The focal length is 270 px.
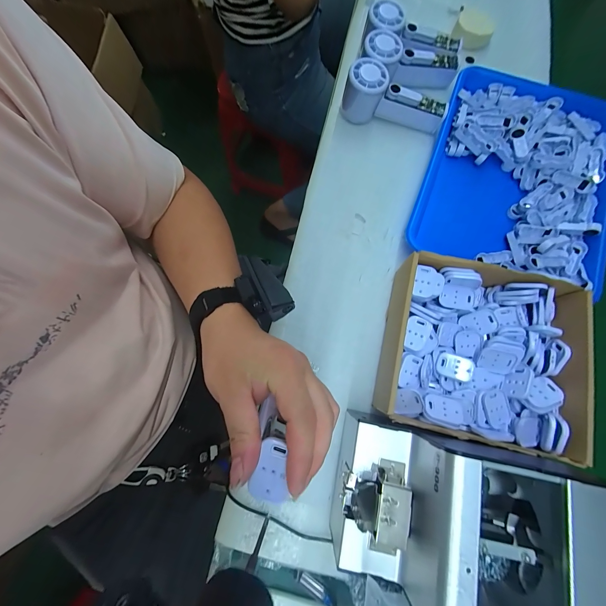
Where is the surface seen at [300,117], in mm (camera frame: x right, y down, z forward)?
(-6, -493, 729)

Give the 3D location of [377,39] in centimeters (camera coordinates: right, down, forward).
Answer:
(10.8, -38.2, 39.6)

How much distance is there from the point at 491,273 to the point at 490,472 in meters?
0.21

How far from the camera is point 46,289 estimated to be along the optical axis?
7.84 inches

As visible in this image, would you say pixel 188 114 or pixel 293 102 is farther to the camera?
pixel 188 114

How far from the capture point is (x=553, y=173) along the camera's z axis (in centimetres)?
38.1

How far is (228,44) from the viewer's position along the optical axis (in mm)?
642

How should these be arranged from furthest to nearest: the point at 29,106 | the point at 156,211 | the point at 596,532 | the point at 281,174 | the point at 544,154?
the point at 281,174
the point at 544,154
the point at 156,211
the point at 596,532
the point at 29,106

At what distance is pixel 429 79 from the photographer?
0.43 meters

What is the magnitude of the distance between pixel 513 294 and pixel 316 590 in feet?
1.29

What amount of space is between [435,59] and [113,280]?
535 mm

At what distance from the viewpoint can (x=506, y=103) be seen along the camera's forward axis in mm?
417

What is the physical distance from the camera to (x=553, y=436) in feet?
0.92

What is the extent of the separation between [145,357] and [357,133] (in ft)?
1.46

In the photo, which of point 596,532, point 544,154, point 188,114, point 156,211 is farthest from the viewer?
point 188,114

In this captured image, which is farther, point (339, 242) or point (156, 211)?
point (339, 242)

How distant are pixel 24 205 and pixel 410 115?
0.47 m

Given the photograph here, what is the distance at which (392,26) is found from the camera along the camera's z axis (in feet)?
1.34

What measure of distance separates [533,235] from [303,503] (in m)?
0.45

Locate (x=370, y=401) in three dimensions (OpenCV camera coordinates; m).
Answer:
(0.083, 0.121, 0.336)

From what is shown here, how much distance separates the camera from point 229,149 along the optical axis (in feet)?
3.65

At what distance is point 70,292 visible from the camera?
216mm
